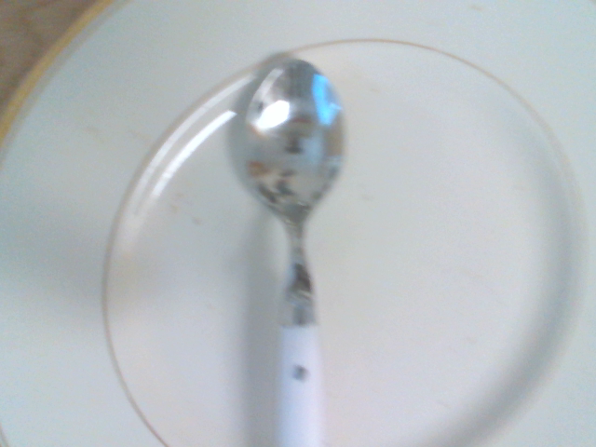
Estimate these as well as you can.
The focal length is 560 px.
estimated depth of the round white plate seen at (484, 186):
21.3 centimeters
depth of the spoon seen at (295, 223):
19.9 centimeters
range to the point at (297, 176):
19.9 centimeters
